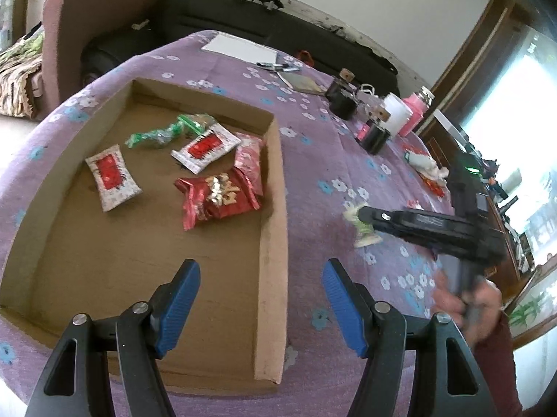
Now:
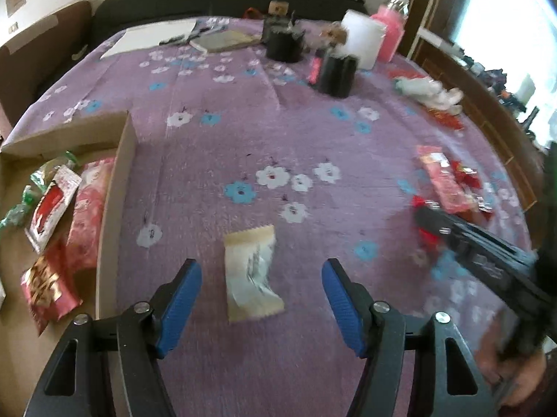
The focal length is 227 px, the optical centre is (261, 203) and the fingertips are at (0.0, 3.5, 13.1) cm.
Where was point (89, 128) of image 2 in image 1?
[242, 110]
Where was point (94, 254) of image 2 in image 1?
[256, 187]
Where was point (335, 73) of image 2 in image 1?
[374, 138]
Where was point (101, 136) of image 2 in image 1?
[246, 118]
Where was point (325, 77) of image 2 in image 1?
[367, 139]
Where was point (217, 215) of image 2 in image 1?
[315, 194]
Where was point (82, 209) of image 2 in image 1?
[248, 158]
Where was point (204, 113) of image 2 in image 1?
[302, 135]
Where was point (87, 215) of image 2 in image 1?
[252, 163]
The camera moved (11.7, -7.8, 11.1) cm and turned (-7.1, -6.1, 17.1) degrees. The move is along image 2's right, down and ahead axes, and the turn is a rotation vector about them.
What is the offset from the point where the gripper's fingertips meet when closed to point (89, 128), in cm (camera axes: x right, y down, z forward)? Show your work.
In image 1: (242, 110)
Lens distortion: too large to triangulate
Depth by eye ≈ 15.1 cm
Right of the camera ≈ -15.3 cm
Down from the camera ≈ -6.7 cm
Offset = (right, down, depth) - fingertips = (-15.3, -6.7, 15.1) - (0.0, 3.5, 13.1) = (-15.3, -10.2, 2.0) cm
Between the fingers? no
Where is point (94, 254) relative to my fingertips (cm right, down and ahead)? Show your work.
In image 1: (256, 187)
Lens distortion: too large to triangulate
Depth by eye ≈ 11.4 cm
Right of the camera ≈ -10.8 cm
Down from the camera ≈ 3.3 cm
Offset = (right, down, depth) - fingertips = (-10.8, 3.3, 11.4) - (0.0, 3.5, 13.1) = (-10.8, -0.2, -1.7) cm
Between the fingers? no
